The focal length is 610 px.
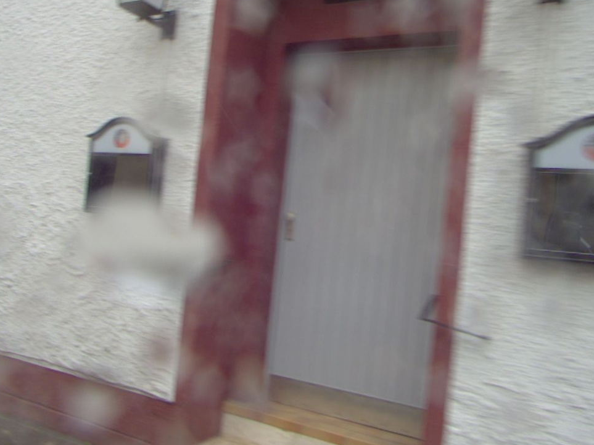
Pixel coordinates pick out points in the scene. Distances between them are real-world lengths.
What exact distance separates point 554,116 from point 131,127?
2.17 m

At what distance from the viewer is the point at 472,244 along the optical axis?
8.44 ft

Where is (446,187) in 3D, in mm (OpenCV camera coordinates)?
(774, -177, 3208)

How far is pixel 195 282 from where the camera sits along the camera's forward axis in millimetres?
3190

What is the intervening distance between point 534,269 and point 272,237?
1544 mm

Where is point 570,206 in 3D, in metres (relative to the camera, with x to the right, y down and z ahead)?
(1.04, -0.06, 2.38)

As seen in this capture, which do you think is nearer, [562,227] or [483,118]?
[562,227]

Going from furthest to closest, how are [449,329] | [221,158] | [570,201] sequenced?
[221,158]
[449,329]
[570,201]

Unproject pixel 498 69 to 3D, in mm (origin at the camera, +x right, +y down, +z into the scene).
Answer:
(823, -605, 2549)

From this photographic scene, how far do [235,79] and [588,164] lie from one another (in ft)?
5.81

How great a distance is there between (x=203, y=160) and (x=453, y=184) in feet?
4.29

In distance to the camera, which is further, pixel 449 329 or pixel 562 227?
pixel 449 329

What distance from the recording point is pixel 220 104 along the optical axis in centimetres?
319

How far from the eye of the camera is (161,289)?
3279 millimetres

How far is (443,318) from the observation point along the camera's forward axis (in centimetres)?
261

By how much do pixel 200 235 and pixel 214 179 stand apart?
0.29 meters

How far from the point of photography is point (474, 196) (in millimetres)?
2548

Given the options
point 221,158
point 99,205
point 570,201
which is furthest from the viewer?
point 99,205

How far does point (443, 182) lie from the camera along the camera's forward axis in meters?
3.20

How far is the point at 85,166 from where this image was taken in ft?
12.0

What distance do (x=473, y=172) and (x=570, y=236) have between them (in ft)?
1.48

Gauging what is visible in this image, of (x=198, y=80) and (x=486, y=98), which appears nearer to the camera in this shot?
(x=486, y=98)

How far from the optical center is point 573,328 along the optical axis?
92.7 inches
